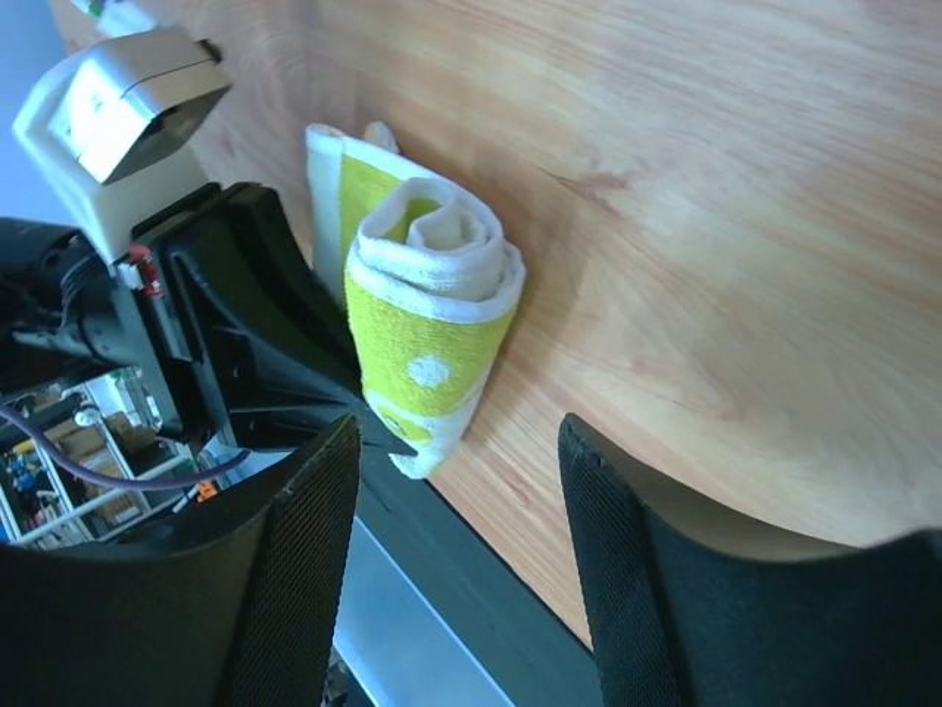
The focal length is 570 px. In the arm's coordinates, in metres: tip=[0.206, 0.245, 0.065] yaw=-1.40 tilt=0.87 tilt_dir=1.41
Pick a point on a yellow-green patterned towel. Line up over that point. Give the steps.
Yellow-green patterned towel: pixel (430, 286)
Spot straight below the gripper: (590, 349)
Error right in the image ~ -0.028 m
Error up in the image ~ 0.025 m
Image right, in the arm's axes = (cos(yaw), sin(yaw)) = (cos(-1.40), sin(-1.40)) = (0.170, -0.985)
Image up, in the arm's axes = (-sin(yaw), cos(yaw)) = (0.985, 0.170)
Move = error right * image right + error up * image up = -0.028 * (0.170, -0.985) + 0.025 * (0.985, 0.170) = (0.020, 0.032) m
Target = tip + move = (0.206, 0.245) + (0.020, 0.032) = (0.226, 0.277) m
Length of the move = sqrt(0.020**2 + 0.032**2) = 0.038 m
Lined up already (within 0.02 m)? 0.038 >= 0.02, so no
